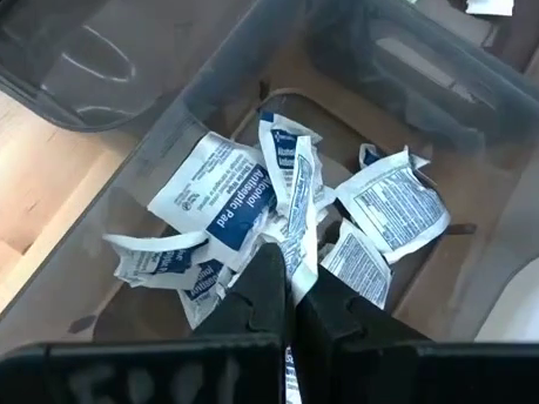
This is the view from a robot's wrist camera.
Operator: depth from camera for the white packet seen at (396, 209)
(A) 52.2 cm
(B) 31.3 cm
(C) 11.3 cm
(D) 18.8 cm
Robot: D
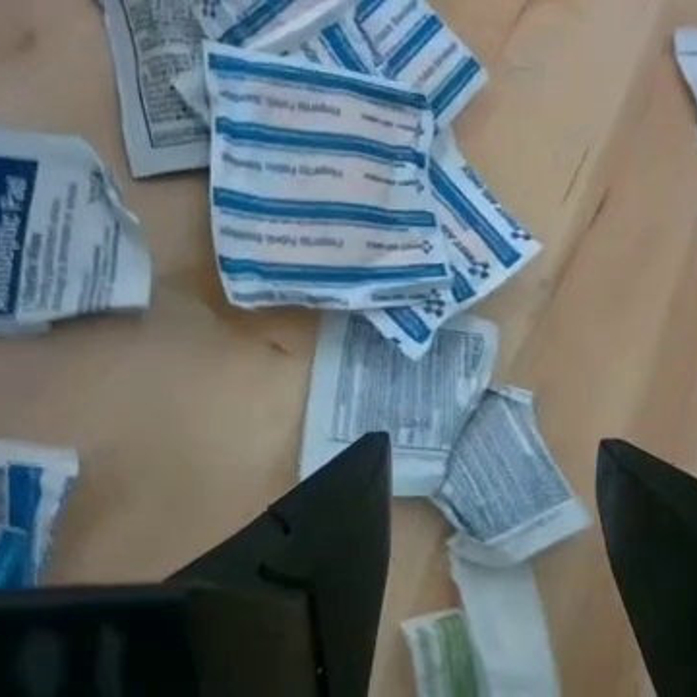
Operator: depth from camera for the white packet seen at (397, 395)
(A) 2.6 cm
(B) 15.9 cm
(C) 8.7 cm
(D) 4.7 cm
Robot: B
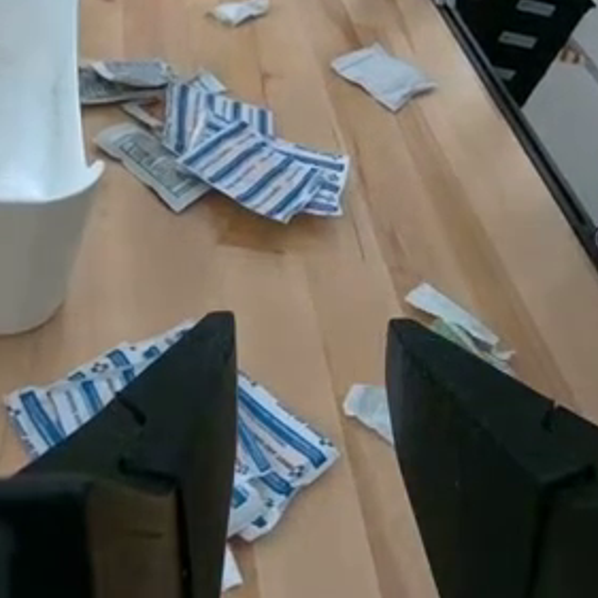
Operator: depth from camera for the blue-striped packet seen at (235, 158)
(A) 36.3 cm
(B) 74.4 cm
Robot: A
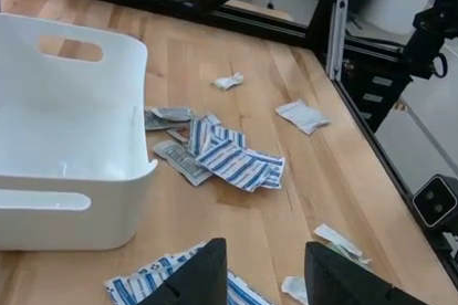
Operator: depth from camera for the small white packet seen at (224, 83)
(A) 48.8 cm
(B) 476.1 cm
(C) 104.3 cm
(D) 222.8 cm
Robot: A
